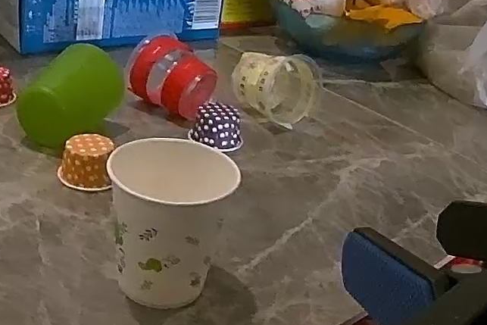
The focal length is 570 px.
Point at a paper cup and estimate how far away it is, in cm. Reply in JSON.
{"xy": [185, 176], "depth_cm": 31.9}
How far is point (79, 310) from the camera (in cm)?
29.8
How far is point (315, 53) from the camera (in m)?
0.776
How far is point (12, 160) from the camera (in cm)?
44.0
